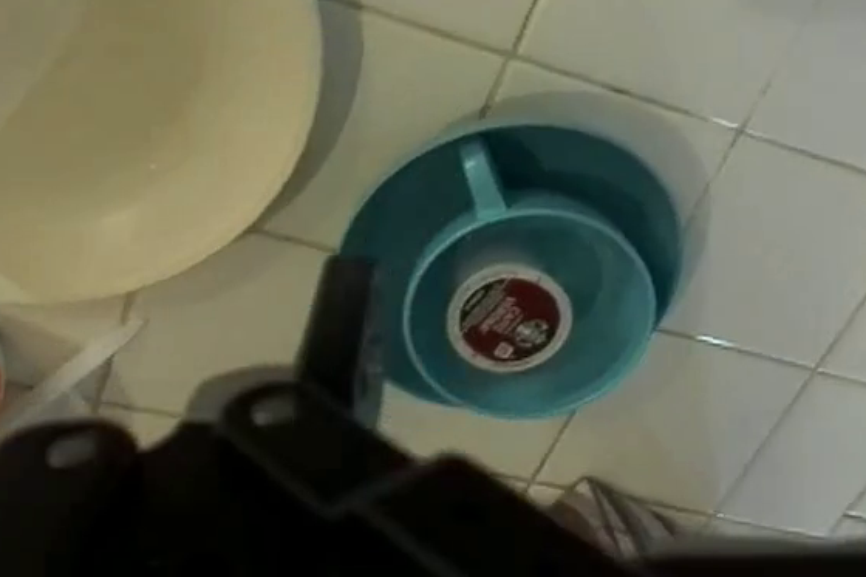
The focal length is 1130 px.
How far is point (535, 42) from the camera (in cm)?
45.4
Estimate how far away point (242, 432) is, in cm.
11.1
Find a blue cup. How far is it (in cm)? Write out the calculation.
Location: (531, 296)
Edge pixels: (421, 255), (648, 337)
Apparent size = sqrt((648 - 421)^2 + (337 - 255)^2) = 241 px
Real size ≈ 9.9 cm
Depth = focal length * real size / apparent size = 1130 * 9.9 / 241 = 46.4 cm
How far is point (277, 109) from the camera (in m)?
0.429
